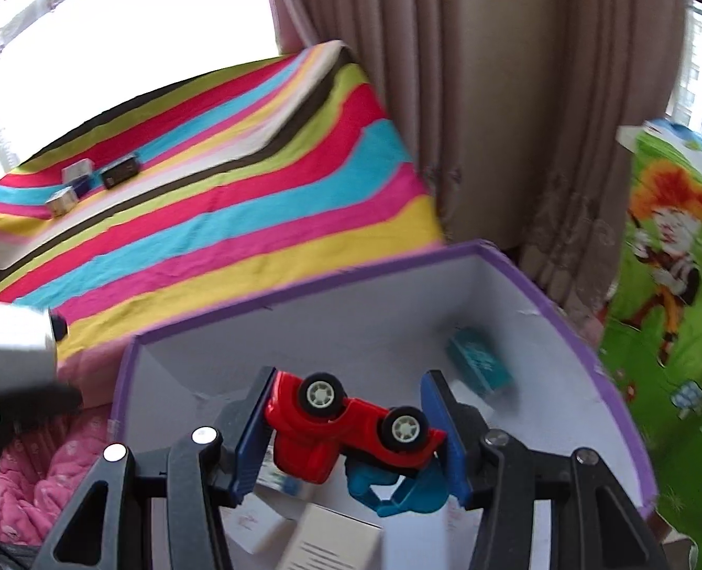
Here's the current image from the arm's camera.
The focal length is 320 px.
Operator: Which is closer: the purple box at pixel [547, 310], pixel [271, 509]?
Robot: Pixel [271, 509]
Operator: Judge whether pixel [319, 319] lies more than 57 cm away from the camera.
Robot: No
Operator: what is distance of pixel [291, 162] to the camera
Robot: 37.8 cm
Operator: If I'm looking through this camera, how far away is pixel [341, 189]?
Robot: 31.8 cm
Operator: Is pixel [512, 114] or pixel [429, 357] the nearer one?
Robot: Pixel [429, 357]
